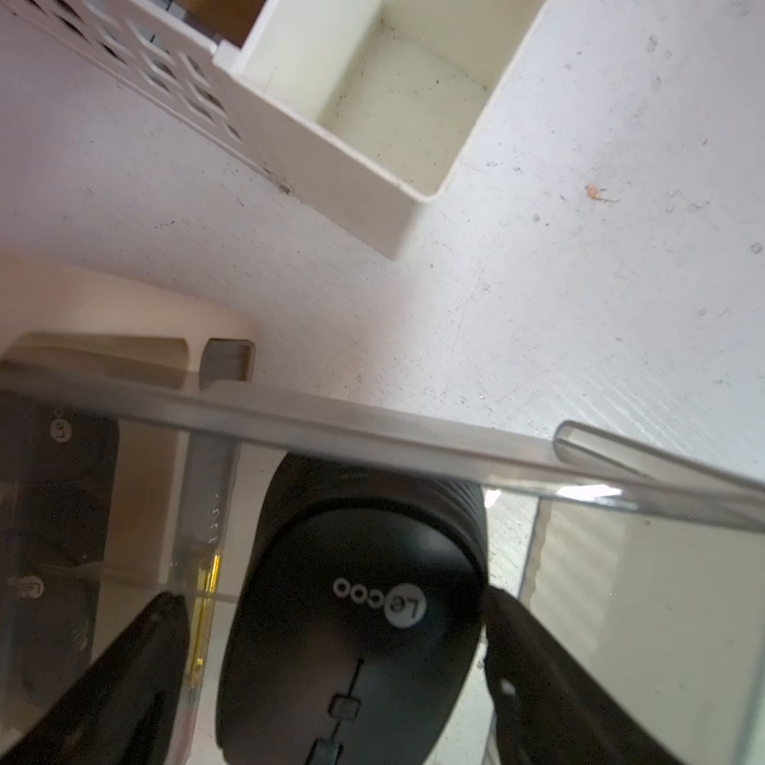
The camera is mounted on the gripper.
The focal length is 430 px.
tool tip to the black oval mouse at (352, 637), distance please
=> 0.7 cm.
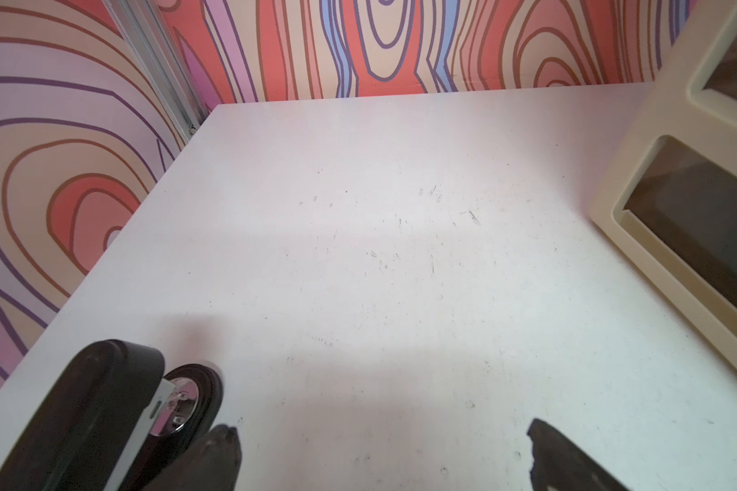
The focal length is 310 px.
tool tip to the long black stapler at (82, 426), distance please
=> 12.2 cm.
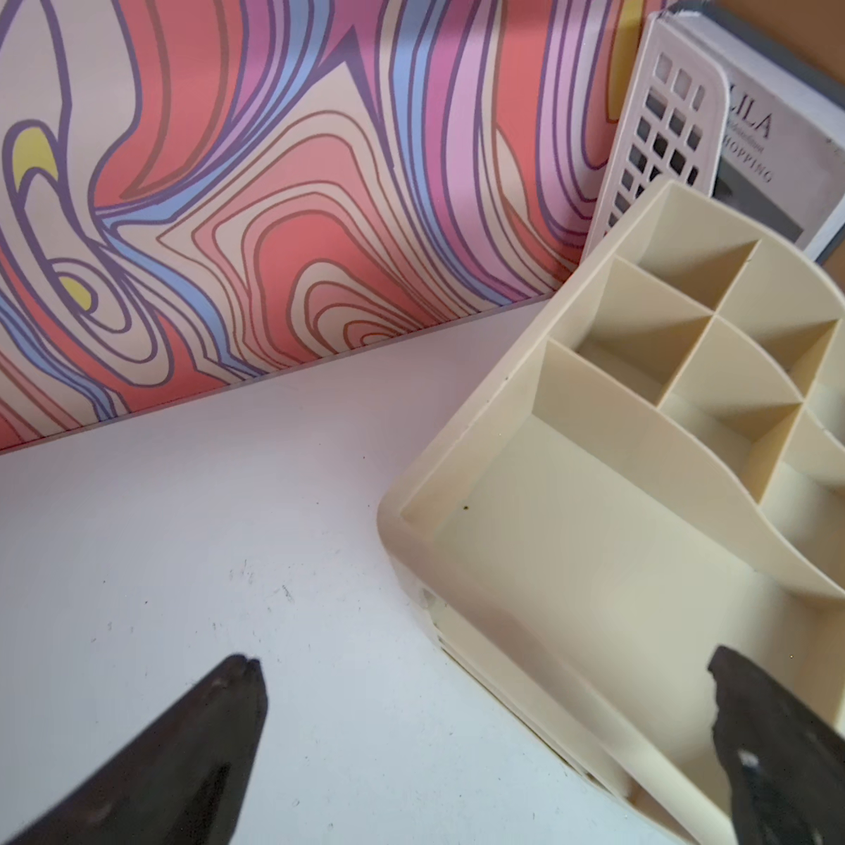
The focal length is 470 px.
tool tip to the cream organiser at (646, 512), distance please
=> 13.0 cm.
